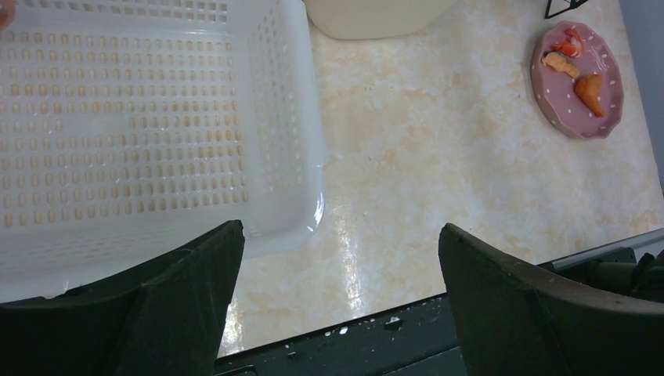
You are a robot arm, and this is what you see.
**Which one's nearer, pixel <527, 63> or pixel <126, 265>?**
pixel <126, 265>

**distance camera pixel <174, 277>**
9 cm

**Pixel <98, 184> is it farther from camera than pixel <463, 139>?**
no

**How far does the camera sit from pixel <508, 236>?**
47 cm

**Estimate the camera's range to pixel <128, 112>.**
31 cm

